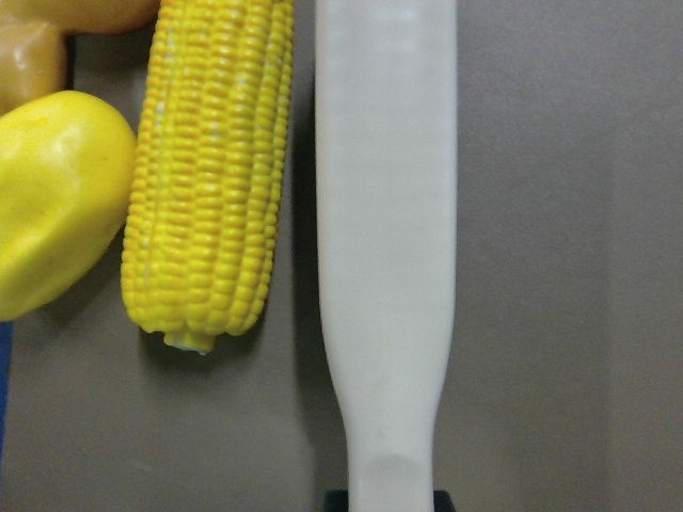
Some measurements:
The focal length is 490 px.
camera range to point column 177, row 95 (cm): 15.5
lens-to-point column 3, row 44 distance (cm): 17.8
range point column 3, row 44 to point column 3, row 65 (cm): 0.8
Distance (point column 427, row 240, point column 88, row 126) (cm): 12.8
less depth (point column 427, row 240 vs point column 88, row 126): point column 427, row 240
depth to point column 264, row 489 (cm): 20.3
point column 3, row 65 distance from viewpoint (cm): 17.8
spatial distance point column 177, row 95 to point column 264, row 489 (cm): 15.5
